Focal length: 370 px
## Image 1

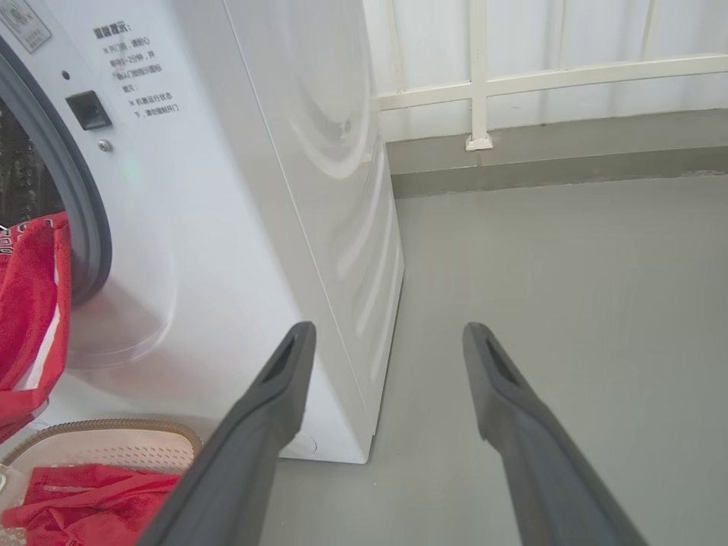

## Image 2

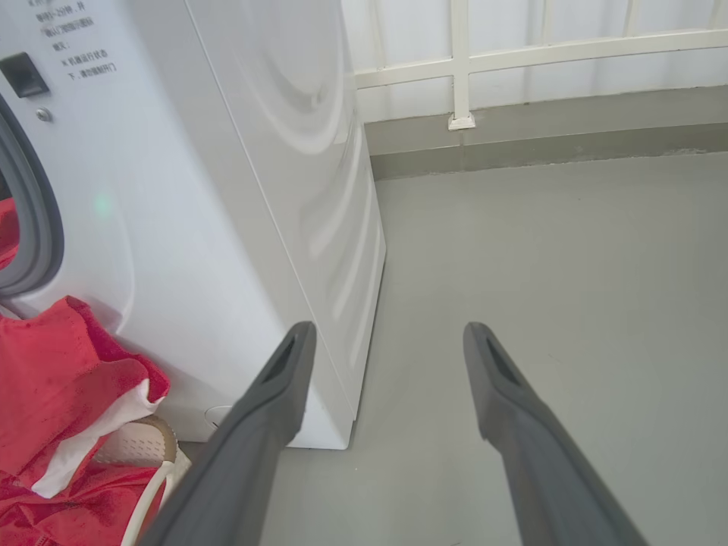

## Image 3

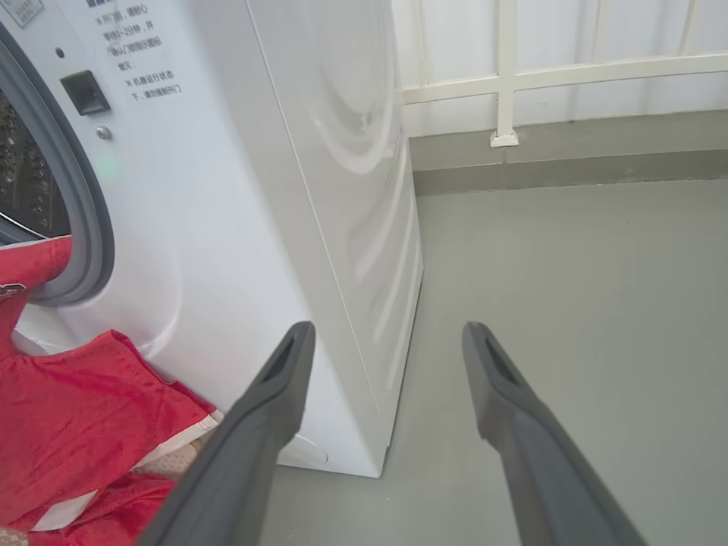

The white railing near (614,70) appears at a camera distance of 768 mm.
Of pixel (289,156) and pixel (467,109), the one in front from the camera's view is pixel (289,156).
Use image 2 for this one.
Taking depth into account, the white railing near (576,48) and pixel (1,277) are 1060 mm apart.
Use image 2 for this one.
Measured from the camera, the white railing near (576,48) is 800 mm away.
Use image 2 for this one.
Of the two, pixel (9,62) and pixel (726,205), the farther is pixel (726,205).
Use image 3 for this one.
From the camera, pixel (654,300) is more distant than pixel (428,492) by 137 mm.
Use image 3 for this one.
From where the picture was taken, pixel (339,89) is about 300 mm away.
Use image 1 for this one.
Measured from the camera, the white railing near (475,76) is 834 mm away.
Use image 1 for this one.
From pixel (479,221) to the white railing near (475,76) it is 332 mm.
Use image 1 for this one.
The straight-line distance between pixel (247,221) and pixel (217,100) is 70 mm.
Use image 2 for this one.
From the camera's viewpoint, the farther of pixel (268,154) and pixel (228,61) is pixel (268,154).
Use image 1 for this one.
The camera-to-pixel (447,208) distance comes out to 908 mm.
